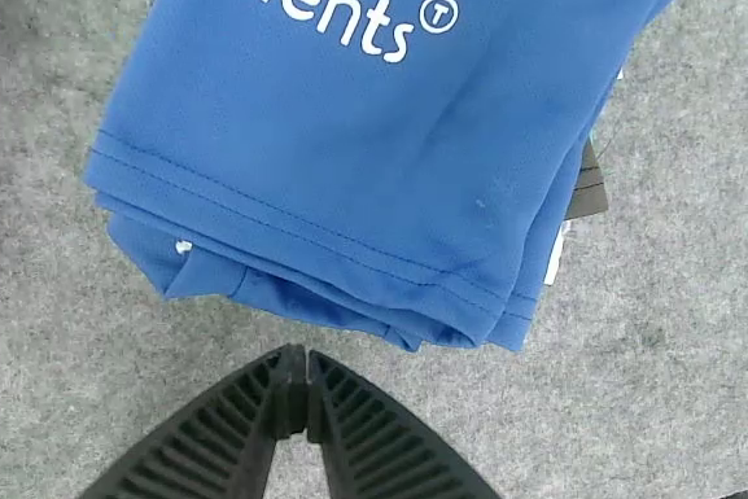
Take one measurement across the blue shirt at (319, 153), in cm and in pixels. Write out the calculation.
True size ≈ 16.0 cm
Edge pixels: (91, 153), (581, 153)
Size in the image = 581 - 91 = 490 px
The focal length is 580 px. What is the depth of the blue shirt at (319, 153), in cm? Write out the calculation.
Depth = focal length * true size / size in the image = 580 * 16.0 / 490 = 18.9 cm
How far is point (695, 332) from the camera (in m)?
0.311
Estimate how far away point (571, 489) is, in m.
0.311
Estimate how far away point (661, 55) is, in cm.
28.7
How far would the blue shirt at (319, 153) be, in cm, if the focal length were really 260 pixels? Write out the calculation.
Depth = focal length * true size / size in the image = 260 * 16.0 / 490 = 8.5 cm
